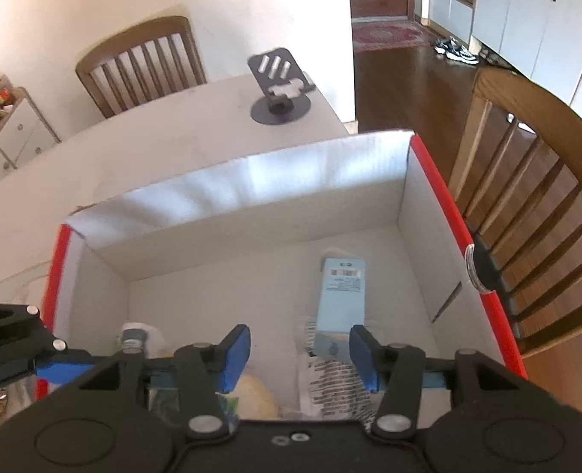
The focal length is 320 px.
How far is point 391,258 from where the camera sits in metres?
0.258

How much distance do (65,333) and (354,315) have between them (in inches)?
7.81

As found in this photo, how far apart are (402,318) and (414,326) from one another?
0.011 meters

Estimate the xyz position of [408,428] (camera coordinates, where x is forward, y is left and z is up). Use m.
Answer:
(0.050, -0.023, -0.037)

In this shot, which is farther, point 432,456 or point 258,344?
point 258,344

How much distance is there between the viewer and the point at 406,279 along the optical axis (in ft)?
0.800

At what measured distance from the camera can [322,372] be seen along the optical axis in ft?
0.673

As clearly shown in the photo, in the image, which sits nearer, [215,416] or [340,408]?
[215,416]

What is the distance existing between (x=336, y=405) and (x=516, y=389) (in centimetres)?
15.2

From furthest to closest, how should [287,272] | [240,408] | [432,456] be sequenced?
[287,272] → [240,408] → [432,456]

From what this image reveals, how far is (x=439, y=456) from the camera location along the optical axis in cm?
4.0

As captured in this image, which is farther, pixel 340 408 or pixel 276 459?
pixel 340 408

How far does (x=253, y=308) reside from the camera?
0.825 feet

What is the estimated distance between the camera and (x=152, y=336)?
7.50 inches

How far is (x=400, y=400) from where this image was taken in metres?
0.061

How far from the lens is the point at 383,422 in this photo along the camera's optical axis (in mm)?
53

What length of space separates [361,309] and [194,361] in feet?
0.425

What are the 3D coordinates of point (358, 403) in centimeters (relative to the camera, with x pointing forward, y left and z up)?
(18.7, -4.5, -11.1)

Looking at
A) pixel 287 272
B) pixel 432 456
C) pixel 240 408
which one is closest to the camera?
pixel 432 456

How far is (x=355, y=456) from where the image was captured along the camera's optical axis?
4.4 centimetres

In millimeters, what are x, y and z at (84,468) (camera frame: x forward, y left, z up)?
(35, 38, -39)

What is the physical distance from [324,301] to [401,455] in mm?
157

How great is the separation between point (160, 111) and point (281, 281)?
0.873 ft
